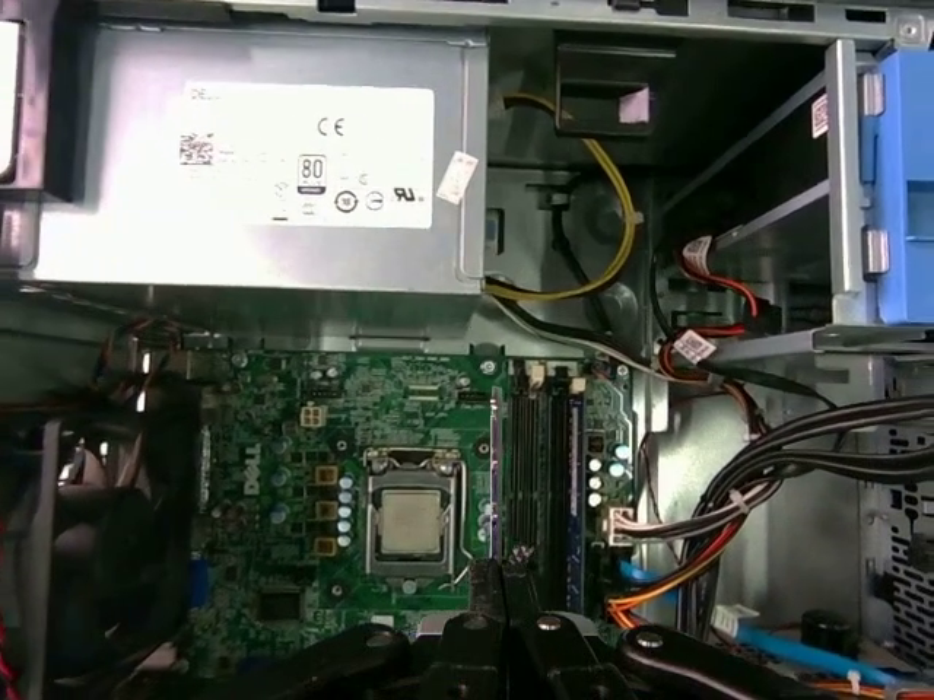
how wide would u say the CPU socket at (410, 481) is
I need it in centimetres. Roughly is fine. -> The CPU socket at (410, 481): about 4 cm.
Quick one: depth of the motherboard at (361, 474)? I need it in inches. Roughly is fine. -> Roughly 12 in.
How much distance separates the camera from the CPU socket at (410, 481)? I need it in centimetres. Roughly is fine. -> The CPU socket at (410, 481) sits about 30 cm away.
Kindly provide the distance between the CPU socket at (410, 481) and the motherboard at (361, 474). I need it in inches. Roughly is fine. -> approx 1 in
